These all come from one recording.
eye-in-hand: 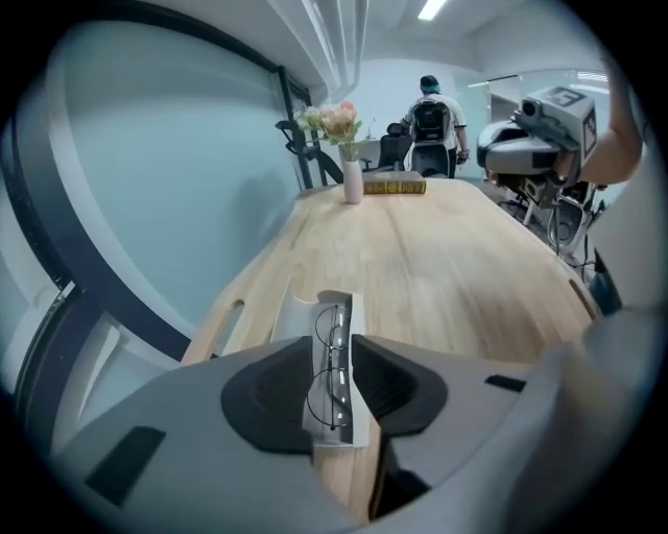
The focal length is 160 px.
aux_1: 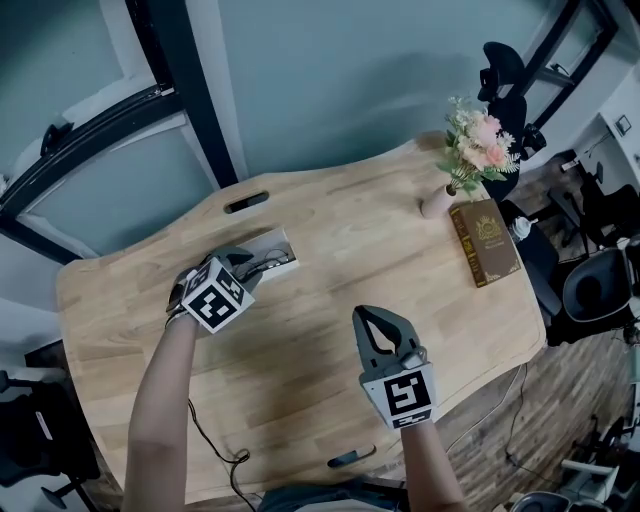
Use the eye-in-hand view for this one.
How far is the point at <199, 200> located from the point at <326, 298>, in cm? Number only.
64.4

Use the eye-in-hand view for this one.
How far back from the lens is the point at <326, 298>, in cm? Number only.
21.1

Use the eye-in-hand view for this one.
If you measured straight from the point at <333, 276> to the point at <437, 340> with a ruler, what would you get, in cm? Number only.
17.0

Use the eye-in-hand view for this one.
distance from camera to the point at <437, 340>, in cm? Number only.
14.8

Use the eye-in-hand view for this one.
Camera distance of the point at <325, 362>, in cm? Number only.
15.3

